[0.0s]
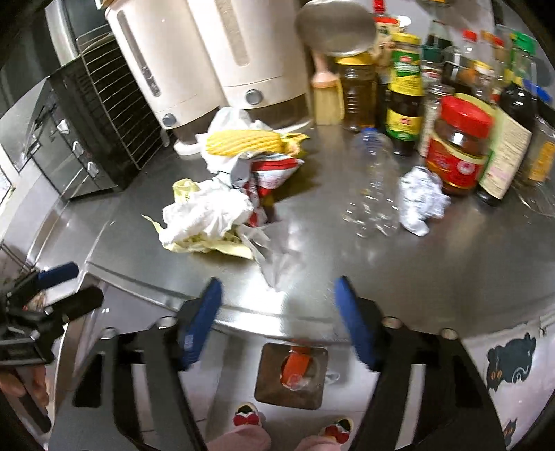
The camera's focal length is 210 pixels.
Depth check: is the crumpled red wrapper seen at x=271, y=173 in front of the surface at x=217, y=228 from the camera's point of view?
Nope
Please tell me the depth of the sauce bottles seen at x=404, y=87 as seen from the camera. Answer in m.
The depth of the sauce bottles seen at x=404, y=87 is 0.188 meters.
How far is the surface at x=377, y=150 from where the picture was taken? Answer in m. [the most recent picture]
The depth of the surface at x=377, y=150 is 0.229 meters.
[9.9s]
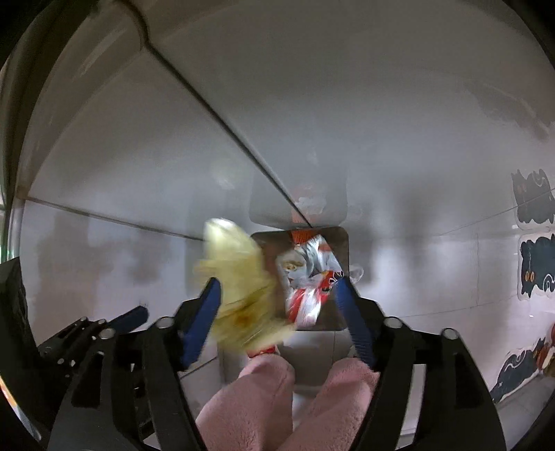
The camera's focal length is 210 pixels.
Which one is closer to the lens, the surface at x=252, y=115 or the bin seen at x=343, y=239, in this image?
Between the surface at x=252, y=115 and the bin seen at x=343, y=239, the one more in the foreground is the surface at x=252, y=115.
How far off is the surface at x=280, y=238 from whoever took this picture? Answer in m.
The surface at x=280, y=238 appears at a camera distance of 0.428 meters.
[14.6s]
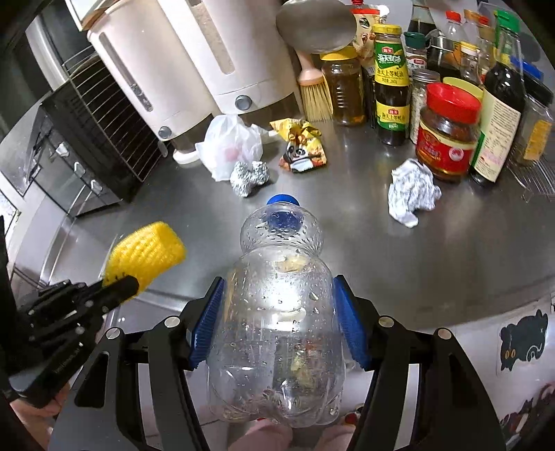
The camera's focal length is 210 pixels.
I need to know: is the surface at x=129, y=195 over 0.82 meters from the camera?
Nope
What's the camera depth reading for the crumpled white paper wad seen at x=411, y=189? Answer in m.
From the lens, the crumpled white paper wad seen at x=411, y=189 is about 0.180 meters away.
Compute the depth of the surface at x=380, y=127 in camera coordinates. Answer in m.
Looking through the camera, the surface at x=380, y=127 is about 0.268 meters away.
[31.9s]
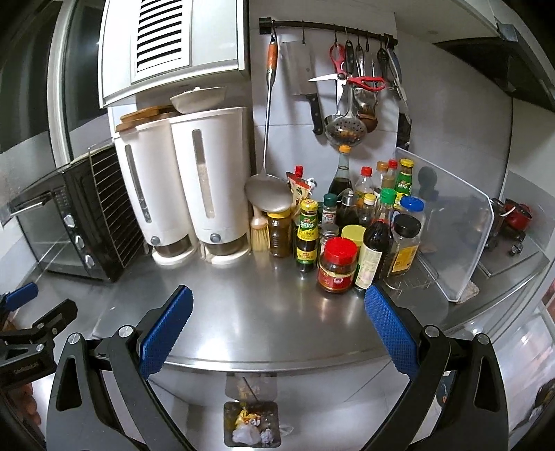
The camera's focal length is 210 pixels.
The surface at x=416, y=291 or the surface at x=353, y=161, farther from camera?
For the surface at x=416, y=291 versus the surface at x=353, y=161, the deeper object is the surface at x=353, y=161.
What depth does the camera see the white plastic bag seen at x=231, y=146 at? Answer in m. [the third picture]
The white plastic bag seen at x=231, y=146 sits 0.301 meters from the camera.
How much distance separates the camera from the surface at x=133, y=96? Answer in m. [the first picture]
The range from the camera to the surface at x=133, y=96 is 0.344 meters.
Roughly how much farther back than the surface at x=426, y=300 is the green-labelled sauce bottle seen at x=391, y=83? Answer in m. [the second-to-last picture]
The distance from the camera to the green-labelled sauce bottle seen at x=391, y=83 exceeds that to the surface at x=426, y=300 by 0.041 meters.
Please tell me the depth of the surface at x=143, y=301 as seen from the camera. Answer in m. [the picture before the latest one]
The surface at x=143, y=301 is at a depth of 0.254 meters.
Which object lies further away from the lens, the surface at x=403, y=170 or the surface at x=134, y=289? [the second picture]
Comparing the surface at x=134, y=289 and the surface at x=403, y=170, the more distant object is the surface at x=134, y=289.
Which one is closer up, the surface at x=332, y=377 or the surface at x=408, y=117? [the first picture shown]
Looking at the surface at x=332, y=377 and the surface at x=408, y=117, the camera sits closer to the surface at x=408, y=117.
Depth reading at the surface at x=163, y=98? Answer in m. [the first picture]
Along the camera's viewing axis, the surface at x=163, y=98 is 0.293 meters out.
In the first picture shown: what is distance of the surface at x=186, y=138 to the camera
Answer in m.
The surface at x=186, y=138 has a depth from the camera of 0.399 meters.
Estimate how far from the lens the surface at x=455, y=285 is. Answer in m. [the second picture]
The surface at x=455, y=285 lies at roughly 0.553 meters from the camera.
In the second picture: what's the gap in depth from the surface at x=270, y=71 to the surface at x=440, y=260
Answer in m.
Compared with the surface at x=270, y=71, the surface at x=440, y=260 is farther from the lens by 0.521 meters.
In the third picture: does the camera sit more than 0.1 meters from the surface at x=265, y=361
Nope
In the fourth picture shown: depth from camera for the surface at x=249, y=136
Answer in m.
The distance between the lens and the surface at x=249, y=136 is 0.564 meters.
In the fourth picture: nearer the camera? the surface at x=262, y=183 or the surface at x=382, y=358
Of the surface at x=262, y=183 and the surface at x=382, y=358, the lower depth value goes to the surface at x=382, y=358.
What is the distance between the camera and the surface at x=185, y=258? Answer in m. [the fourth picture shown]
Measured from the camera, the surface at x=185, y=258 is 0.584 meters away.
